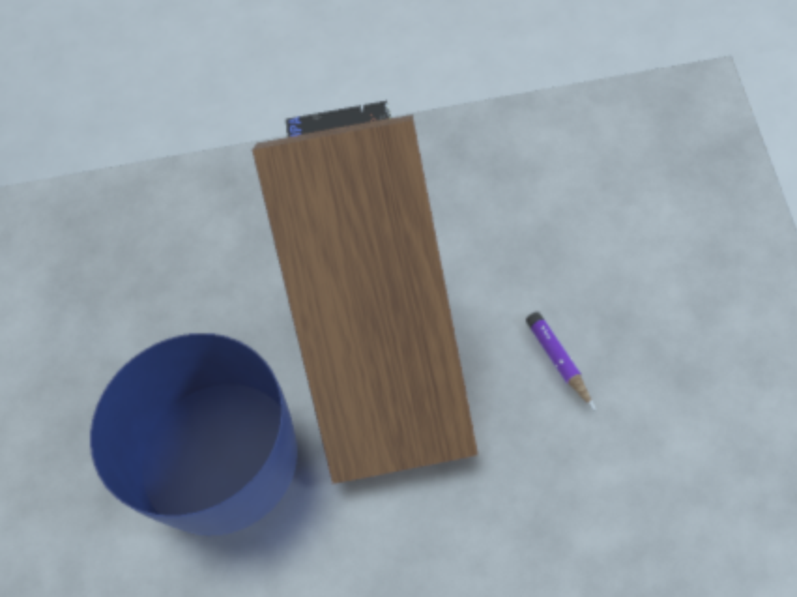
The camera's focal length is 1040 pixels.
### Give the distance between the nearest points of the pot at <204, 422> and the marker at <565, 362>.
19.7 cm

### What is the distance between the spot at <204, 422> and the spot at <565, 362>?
28.3 cm

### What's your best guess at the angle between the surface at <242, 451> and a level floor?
0 deg

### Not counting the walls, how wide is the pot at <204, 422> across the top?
13.2 cm

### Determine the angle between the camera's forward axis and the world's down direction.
28 deg

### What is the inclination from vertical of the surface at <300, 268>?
45 deg

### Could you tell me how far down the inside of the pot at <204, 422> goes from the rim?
7.7 cm

